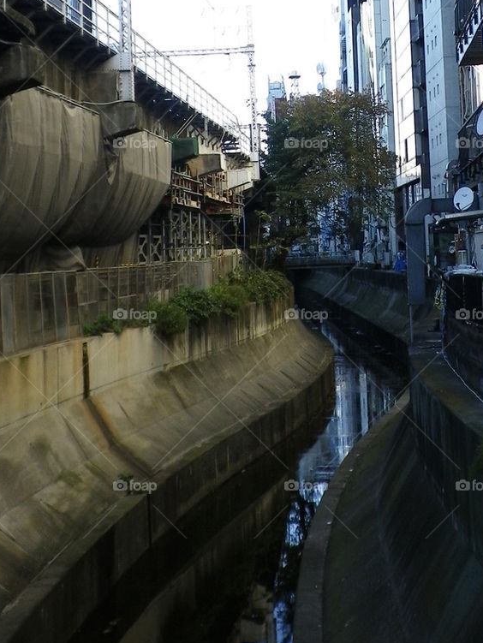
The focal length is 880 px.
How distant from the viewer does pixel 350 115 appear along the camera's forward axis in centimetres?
4720

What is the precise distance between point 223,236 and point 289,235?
162 inches

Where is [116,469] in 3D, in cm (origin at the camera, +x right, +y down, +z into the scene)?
(-212, 250, 1532)

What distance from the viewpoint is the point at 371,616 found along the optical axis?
10.5 m

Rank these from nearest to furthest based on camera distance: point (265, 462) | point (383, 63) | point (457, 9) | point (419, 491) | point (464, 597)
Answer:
point (464, 597), point (419, 491), point (265, 462), point (457, 9), point (383, 63)

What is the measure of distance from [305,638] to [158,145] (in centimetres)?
1773

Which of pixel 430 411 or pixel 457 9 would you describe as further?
pixel 457 9

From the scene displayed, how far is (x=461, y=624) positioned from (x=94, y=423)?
9.27 m

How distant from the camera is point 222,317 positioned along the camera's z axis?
2503cm

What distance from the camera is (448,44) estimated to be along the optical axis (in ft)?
150

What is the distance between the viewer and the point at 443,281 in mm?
20272

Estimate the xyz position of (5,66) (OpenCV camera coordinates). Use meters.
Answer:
(-3.83, -4.15, 14.31)

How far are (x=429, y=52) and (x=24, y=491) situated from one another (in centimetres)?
4480

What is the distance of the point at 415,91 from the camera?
182 ft

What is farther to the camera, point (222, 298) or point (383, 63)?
point (383, 63)

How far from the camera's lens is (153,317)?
19733mm

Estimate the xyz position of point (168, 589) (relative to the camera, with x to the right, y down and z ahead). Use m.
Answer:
(-1.14, 4.22, 14.32)

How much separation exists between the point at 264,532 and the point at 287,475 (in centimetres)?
432

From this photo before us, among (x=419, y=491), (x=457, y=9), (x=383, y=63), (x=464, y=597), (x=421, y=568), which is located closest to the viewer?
(x=464, y=597)

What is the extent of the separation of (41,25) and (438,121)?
3495 centimetres

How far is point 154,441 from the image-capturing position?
17.4 m

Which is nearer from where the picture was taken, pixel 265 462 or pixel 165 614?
pixel 165 614

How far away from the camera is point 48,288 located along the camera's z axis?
15.5m
